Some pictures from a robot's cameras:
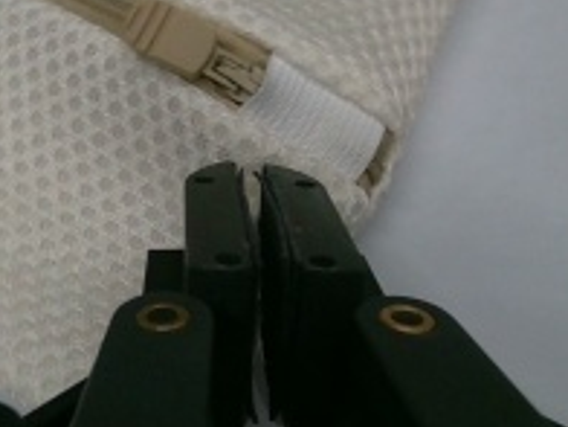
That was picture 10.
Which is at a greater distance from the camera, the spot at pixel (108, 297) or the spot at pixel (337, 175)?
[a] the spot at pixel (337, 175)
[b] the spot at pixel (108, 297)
[a]
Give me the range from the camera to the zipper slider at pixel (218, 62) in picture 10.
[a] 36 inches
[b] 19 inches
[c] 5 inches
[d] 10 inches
[c]
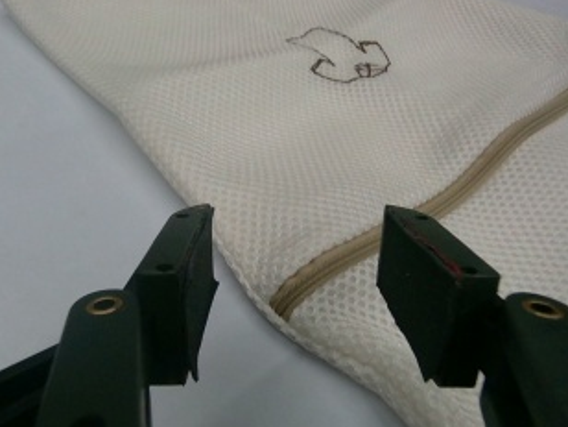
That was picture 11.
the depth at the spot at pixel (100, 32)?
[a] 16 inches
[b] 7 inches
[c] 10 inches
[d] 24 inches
[c]
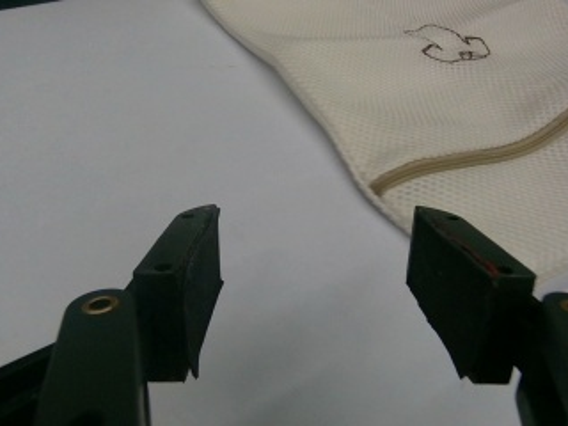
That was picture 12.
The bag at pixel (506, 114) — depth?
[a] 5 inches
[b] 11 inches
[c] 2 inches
[b]
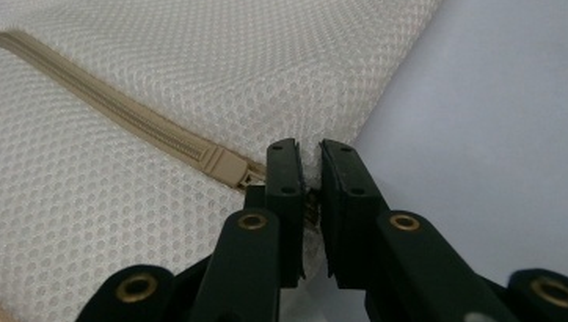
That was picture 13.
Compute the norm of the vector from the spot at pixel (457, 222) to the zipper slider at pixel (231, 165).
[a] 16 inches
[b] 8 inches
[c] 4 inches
[c]
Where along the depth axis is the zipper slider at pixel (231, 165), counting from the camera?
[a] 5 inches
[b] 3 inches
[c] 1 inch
[a]
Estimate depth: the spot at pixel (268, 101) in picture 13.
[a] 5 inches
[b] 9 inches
[a]
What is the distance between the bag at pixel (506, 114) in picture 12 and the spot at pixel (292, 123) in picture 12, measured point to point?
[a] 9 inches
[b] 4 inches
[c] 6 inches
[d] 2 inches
[c]
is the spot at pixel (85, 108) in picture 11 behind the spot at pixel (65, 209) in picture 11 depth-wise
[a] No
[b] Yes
[b]
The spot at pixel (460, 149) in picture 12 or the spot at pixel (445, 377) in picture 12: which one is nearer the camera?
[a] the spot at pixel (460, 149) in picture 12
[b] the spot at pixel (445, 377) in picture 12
[b]
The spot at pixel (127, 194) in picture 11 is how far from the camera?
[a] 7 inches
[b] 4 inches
[a]
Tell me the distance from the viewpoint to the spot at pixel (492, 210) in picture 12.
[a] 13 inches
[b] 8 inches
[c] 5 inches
[b]
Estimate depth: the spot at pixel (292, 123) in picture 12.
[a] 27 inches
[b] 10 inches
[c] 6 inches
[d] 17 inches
[b]
